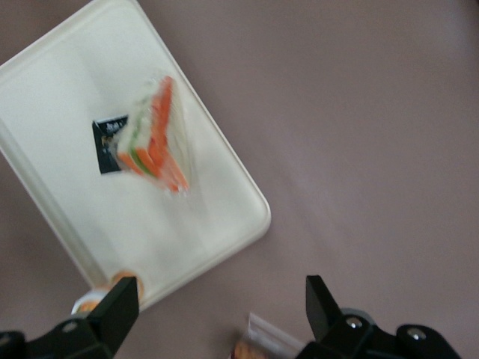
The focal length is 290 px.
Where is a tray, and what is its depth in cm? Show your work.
Location: (66, 96)
Edge pixels: (43, 37), (198, 275)
Size in pixels = √((198 - 43)² + (275 - 37)²) = 284 px
Physical size ≈ 39.3 cm
Depth = focal length · physical size / size in pixels = 290 · 39.3 / 284 = 40.1 cm
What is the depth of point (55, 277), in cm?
40.6
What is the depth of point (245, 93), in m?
0.389
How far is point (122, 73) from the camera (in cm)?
39.2
